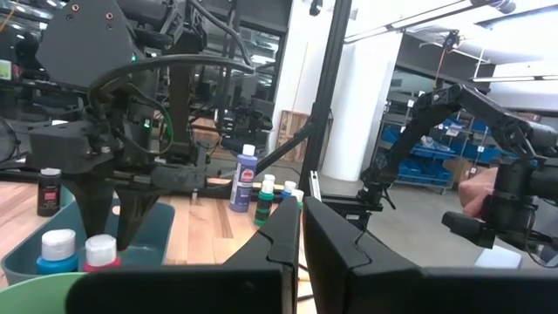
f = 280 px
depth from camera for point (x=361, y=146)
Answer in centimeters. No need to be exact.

I'd estimate 398 centimeters.

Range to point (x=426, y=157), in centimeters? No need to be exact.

The depth is 473 centimeters.

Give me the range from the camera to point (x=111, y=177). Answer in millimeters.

Depth: 285 millimeters.

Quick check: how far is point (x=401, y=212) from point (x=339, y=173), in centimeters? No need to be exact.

Best guess: 96 centimeters.

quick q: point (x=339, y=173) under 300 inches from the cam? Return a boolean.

True

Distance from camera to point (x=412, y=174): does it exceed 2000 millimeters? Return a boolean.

True

